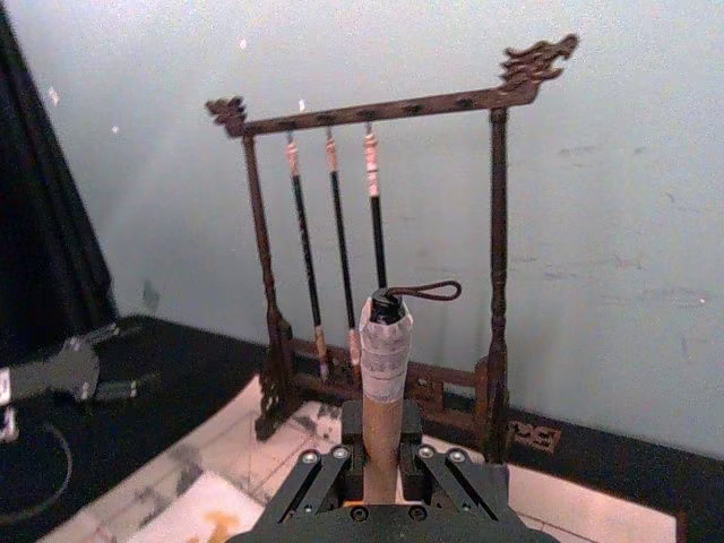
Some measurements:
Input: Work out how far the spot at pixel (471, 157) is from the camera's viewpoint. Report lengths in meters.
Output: 0.451 m
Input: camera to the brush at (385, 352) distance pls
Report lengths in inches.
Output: 4.6 in
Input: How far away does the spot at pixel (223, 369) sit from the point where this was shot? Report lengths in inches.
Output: 26.9 in
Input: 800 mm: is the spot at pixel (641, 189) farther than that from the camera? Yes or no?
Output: No
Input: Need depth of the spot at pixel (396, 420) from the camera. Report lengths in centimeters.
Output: 13.8 cm
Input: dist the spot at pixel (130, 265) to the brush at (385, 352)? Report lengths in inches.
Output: 37.1 in
